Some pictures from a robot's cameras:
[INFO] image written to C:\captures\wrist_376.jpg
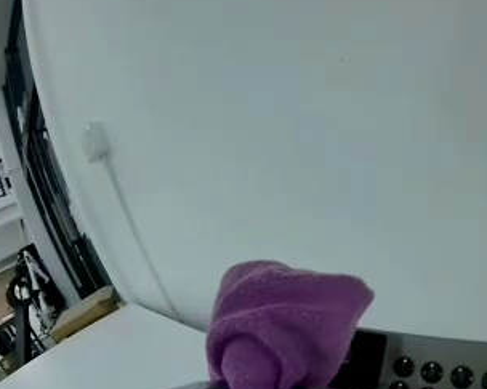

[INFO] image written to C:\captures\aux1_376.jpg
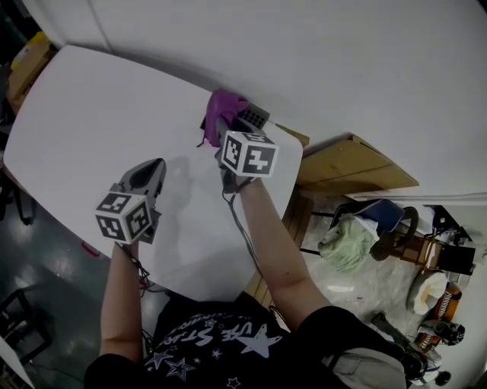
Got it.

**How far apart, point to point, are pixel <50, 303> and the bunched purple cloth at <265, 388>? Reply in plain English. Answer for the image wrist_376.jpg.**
They're about 457.8cm apart.

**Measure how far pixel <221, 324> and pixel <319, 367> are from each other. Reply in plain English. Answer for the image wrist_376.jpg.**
Just about 4.7cm.

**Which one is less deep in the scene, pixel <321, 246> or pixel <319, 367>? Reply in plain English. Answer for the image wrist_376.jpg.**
Pixel <319, 367> sits closer.

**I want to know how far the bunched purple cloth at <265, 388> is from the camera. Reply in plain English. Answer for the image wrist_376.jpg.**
7.2cm or so.

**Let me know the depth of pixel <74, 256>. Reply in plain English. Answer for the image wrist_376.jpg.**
It's roughly 272.5cm from the lens.

